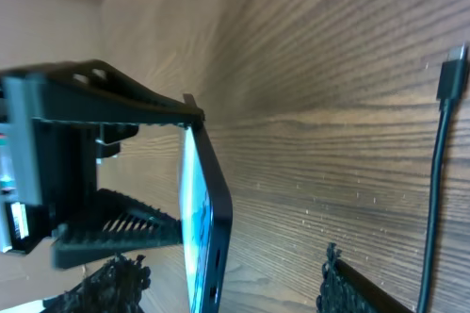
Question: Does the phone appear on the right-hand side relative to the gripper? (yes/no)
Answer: no

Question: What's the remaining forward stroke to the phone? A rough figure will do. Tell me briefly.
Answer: 1 in ahead.

